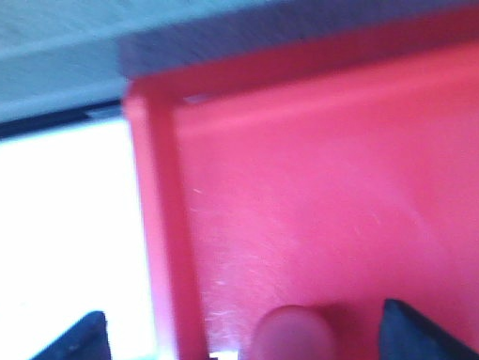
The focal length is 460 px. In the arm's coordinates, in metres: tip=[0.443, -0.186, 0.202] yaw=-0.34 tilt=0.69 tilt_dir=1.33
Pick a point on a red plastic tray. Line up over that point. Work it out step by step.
Red plastic tray: pixel (332, 192)
Where the gripper would land: (270, 355)
Gap right in the image ≈ 0.042 m
Gap up in the image ≈ 0.104 m
Image right, in the arm's axes = (cos(yaw), sin(yaw)) = (cos(-0.34), sin(-0.34)) = (0.943, -0.333)
Image up, in the arm's axes = (-sin(yaw), cos(yaw)) = (0.333, 0.943)
Move = gap right * image right + gap up * image up = 0.042 * (0.943, -0.333) + 0.104 * (0.333, 0.943) = (0.074, 0.084) m
Goal = tip + move = (0.443, -0.186) + (0.074, 0.084) = (0.517, -0.102) m
Length of the move = sqrt(0.074^2 + 0.084^2) = 0.112 m
Lined up already (within 0.02 m)? 0.112 >= 0.02, so no
